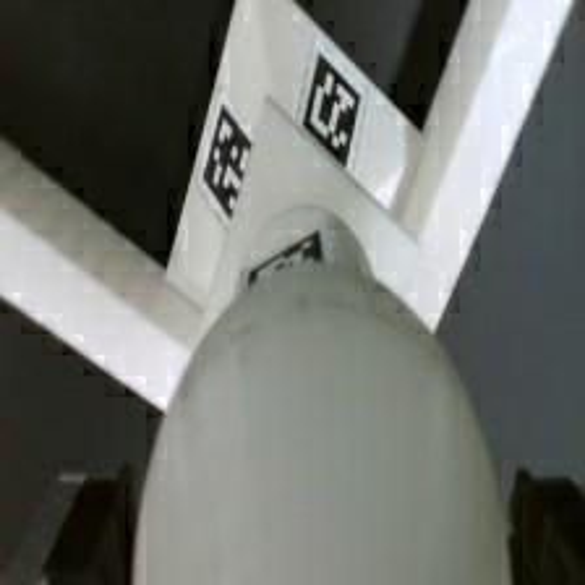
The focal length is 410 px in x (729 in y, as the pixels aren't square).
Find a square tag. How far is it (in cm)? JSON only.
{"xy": [332, 110], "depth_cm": 16.4}
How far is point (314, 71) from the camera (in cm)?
16.2
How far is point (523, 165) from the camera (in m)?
0.194
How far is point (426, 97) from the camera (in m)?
0.183
